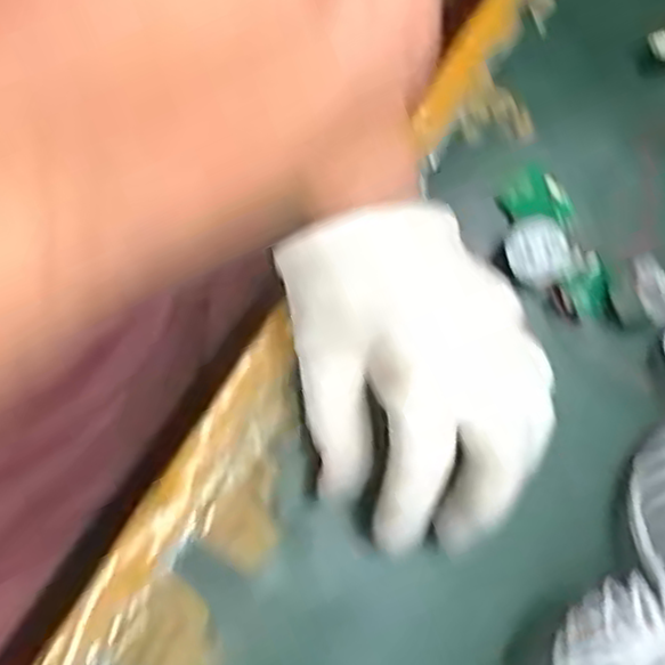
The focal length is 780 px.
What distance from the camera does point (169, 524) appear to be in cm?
29.5

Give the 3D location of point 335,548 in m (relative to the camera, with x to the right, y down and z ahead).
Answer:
(0.000, 0.129, 0.487)

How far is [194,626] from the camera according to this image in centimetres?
28.7

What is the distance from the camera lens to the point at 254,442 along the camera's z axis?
0.31m

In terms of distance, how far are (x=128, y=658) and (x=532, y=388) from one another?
171mm

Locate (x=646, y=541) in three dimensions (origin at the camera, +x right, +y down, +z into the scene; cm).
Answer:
(11.2, 7.4, 30.8)

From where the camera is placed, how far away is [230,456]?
0.30m

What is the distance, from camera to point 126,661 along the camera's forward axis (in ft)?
0.92

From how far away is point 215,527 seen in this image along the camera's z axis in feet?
0.97

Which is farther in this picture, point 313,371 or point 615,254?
point 615,254

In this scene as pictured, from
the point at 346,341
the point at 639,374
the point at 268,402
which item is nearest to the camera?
the point at 346,341

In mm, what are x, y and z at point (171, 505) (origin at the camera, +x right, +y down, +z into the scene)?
(-62, 65, 297)

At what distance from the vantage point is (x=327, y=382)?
0.28 metres

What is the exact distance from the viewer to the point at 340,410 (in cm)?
28.2

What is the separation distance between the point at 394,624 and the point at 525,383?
0.774ft

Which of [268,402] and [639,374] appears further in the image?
[639,374]

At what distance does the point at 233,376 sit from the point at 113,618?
0.10 m

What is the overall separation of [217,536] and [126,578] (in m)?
0.04

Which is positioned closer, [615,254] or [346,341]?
[346,341]

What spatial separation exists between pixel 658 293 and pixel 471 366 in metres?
0.11

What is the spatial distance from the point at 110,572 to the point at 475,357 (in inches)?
6.03

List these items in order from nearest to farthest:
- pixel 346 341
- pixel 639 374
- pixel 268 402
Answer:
pixel 346 341 < pixel 268 402 < pixel 639 374

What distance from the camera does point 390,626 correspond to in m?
0.47
